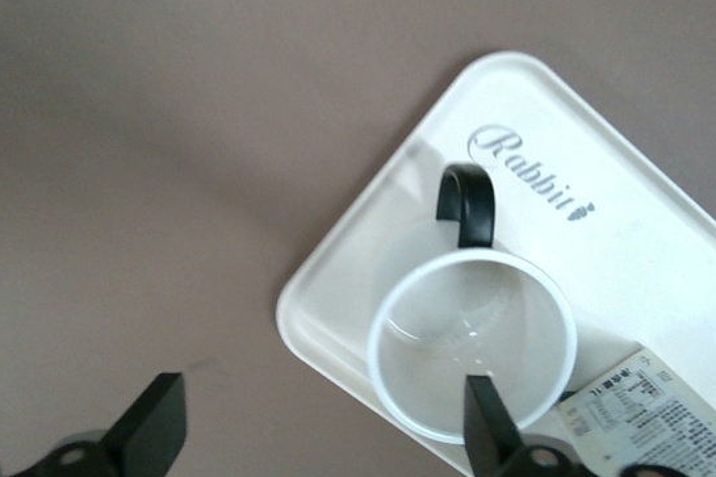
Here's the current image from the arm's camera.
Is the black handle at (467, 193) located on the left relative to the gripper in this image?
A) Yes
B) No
B) No
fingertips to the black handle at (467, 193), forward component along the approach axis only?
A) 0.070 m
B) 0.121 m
A) 0.070 m
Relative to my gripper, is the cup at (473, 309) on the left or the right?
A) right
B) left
A) right
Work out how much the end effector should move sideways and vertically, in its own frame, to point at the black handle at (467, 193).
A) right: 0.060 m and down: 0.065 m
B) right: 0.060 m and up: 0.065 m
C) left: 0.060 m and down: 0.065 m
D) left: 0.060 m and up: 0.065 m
B) right: 0.060 m and up: 0.065 m
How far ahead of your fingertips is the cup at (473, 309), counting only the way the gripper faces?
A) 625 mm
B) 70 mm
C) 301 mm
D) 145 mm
D) 145 mm
